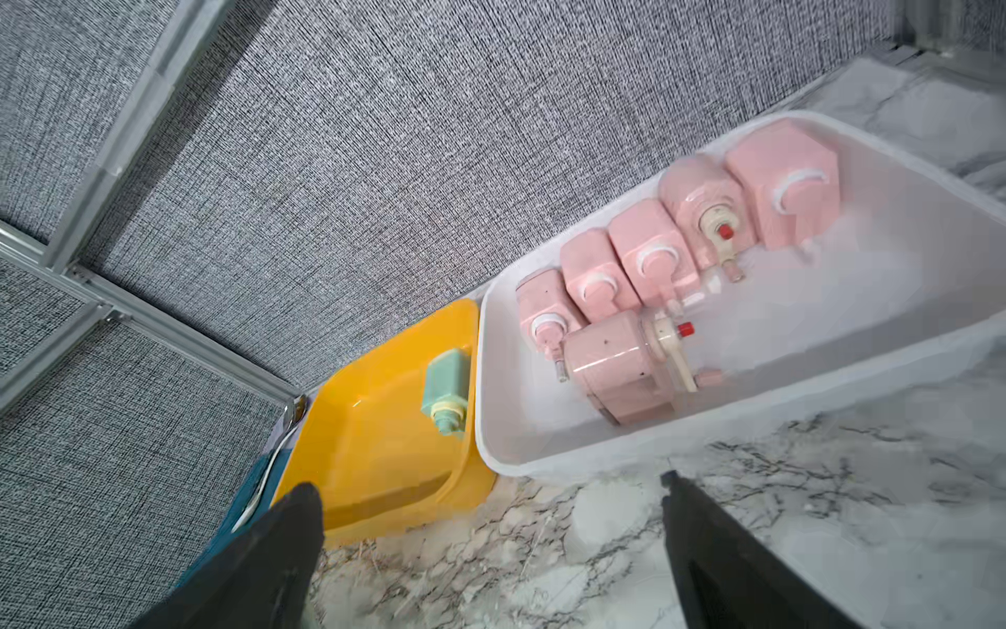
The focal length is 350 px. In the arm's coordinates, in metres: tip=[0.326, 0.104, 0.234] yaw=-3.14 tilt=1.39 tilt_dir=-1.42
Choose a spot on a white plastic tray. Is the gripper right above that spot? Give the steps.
White plastic tray: at (833, 331)
Where the gripper would land: below the picture
Error right in the picture ≈ 0.150 m
Error up in the picture ≈ 0.150 m
Picture right, in the arm's axes = (cos(yaw), sin(yaw)) = (cos(-3.14), sin(-3.14)) = (-1.000, -0.002)
Picture up, in the arm's axes = (-sin(yaw), cos(yaw)) = (0.002, -1.000)
Move = error right × picture right + error up × picture up = 0.150 × (-1.000, -0.002) + 0.150 × (0.002, -1.000) = (-0.150, -0.150) m
New position = tip + move = (0.326, 0.104) + (-0.150, -0.150) = (0.176, -0.046) m
Length of the move = √((-0.150)² + (-0.150)²) = 0.212 m
Lined up (within 0.02 m)? 0.212 ≥ 0.02, so no
